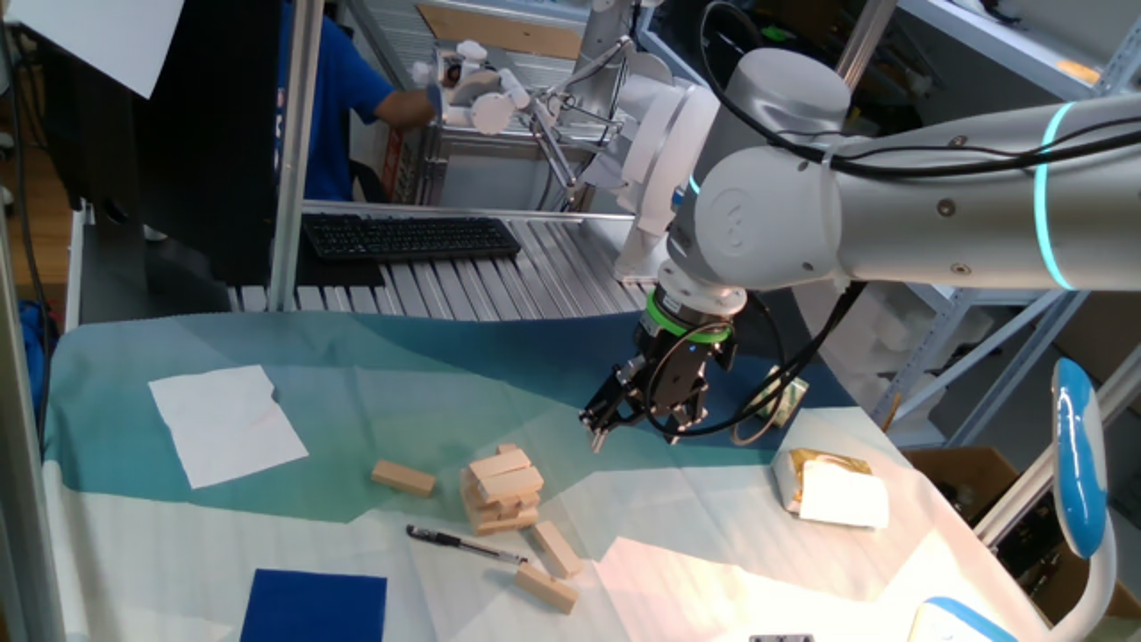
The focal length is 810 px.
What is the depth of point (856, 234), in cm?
48.7
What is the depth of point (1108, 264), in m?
0.396
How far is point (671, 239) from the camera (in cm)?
76.1
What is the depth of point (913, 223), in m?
0.457
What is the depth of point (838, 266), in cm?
51.0
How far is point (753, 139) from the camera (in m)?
0.652
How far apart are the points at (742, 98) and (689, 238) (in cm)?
13.3
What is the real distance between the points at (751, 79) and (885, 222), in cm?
23.1
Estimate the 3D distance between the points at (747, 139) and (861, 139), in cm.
9.2
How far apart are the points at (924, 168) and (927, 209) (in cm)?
2.4
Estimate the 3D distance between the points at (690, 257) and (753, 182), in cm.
20.6
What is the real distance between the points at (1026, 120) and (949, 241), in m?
0.072
